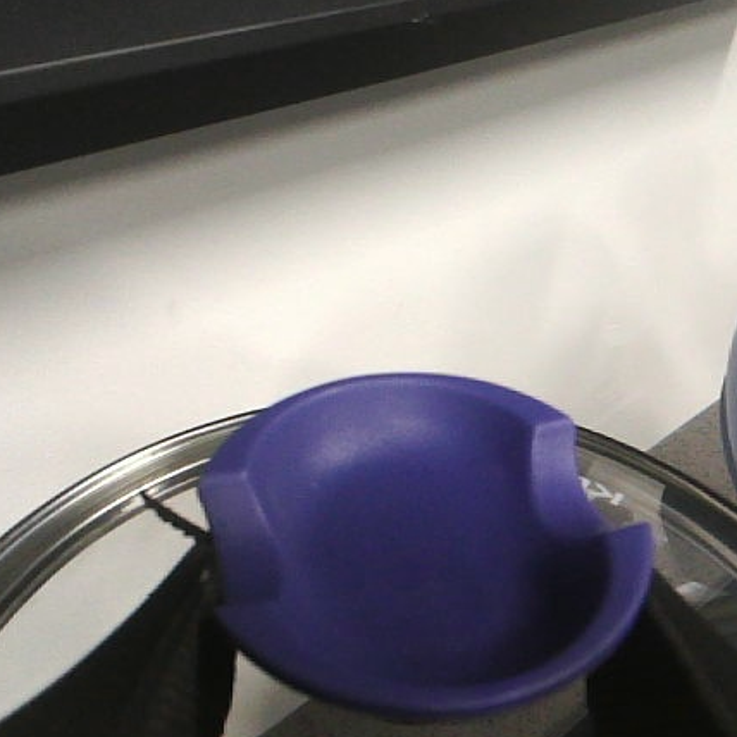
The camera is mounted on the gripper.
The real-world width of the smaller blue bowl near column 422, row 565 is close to 4.8cm.
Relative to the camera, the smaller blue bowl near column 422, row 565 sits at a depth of 11.0cm.
